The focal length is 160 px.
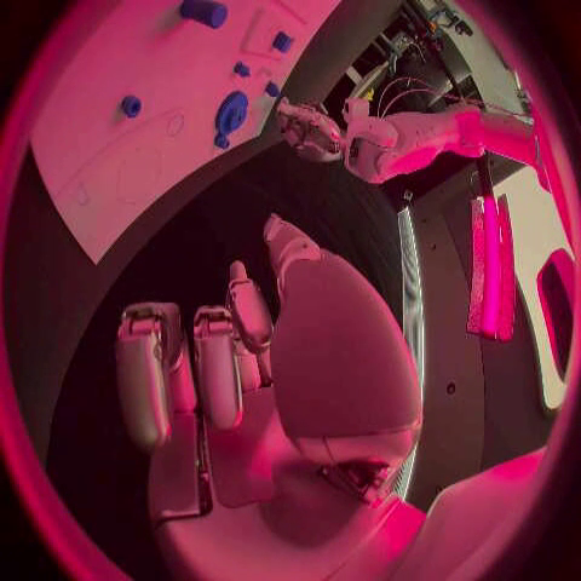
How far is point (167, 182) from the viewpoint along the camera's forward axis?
18.0 cm

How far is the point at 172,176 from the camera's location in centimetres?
18.2

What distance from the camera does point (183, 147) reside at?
0.161m

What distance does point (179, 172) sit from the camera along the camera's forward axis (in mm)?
191

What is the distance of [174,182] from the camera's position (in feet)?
0.644

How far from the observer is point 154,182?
0.154m

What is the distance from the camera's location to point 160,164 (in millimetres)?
143

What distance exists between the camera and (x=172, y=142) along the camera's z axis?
0.452 ft

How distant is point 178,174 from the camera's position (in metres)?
0.193
